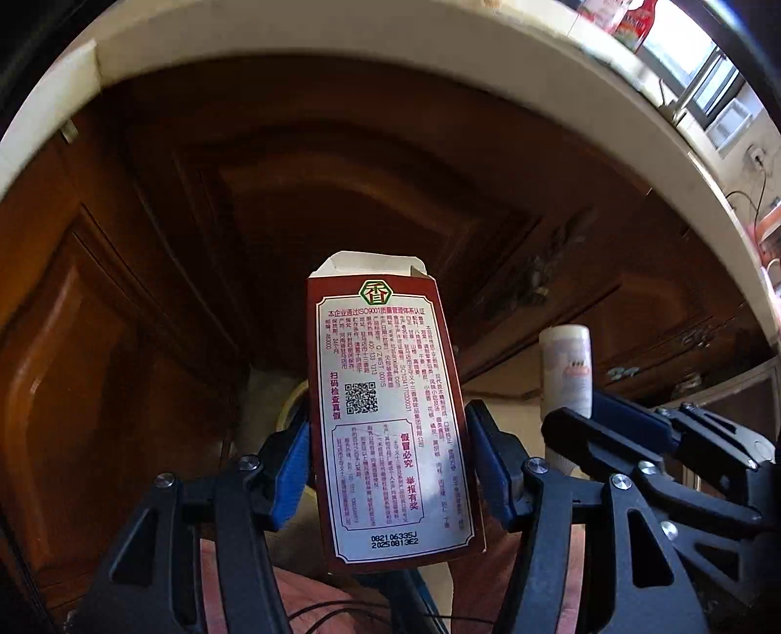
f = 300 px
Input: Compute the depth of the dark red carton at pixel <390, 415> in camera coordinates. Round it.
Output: Approximately 10 cm.
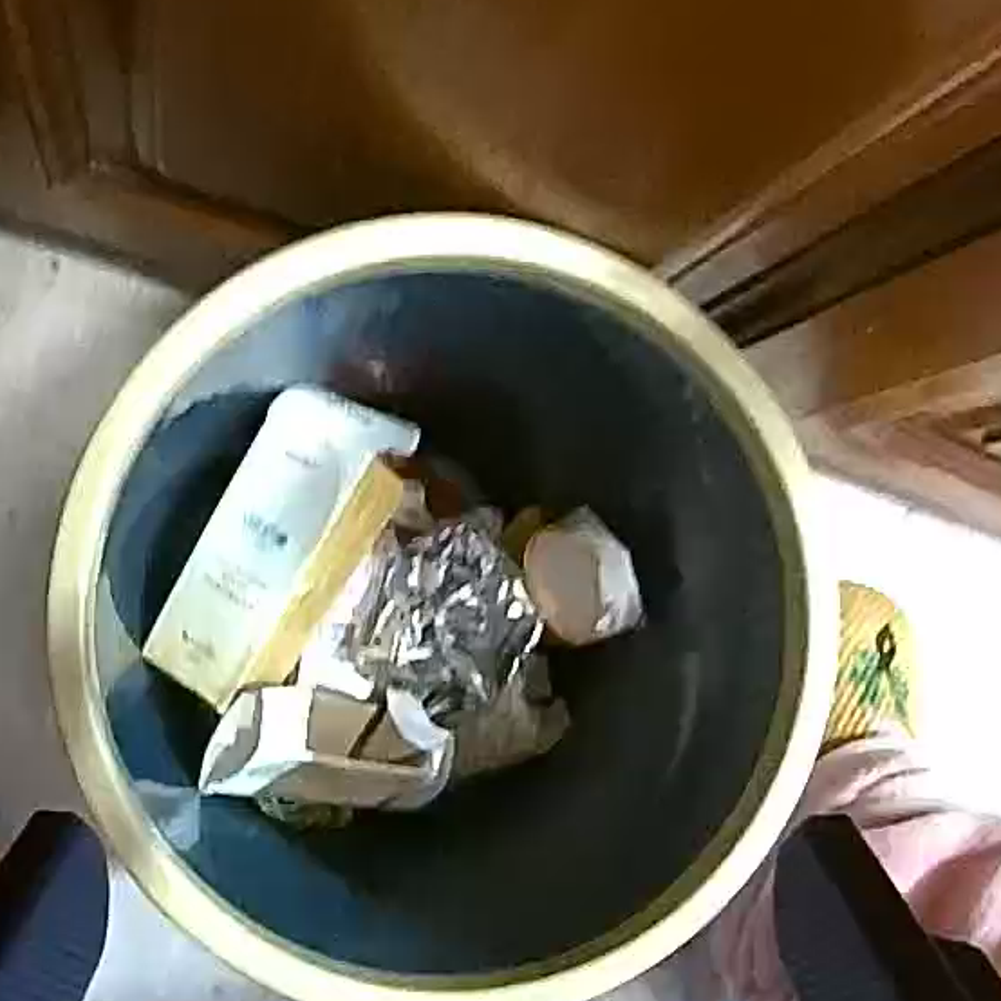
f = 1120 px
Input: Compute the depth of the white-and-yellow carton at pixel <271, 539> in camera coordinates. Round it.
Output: Approximately 42 cm.
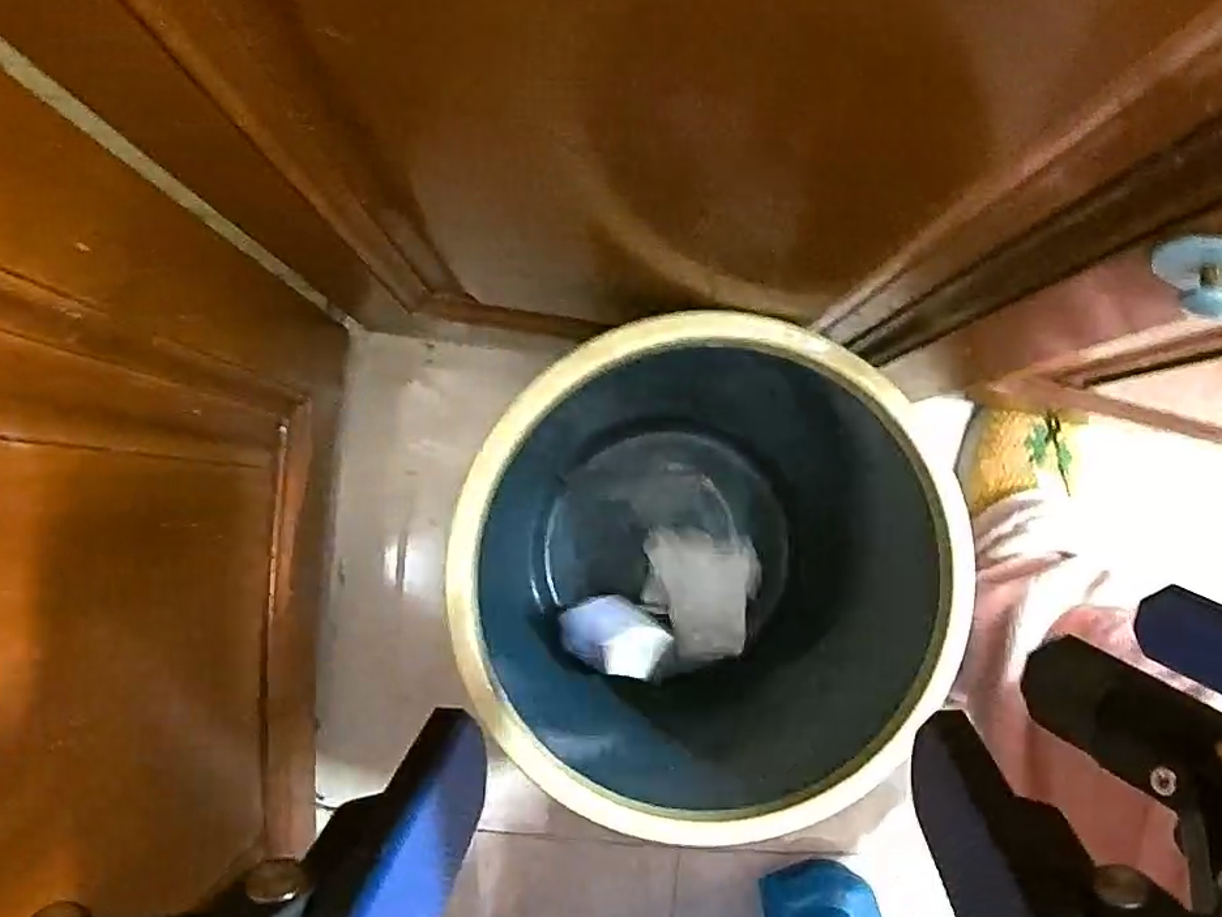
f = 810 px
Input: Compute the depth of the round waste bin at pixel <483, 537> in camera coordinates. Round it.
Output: Approximately 35 cm.
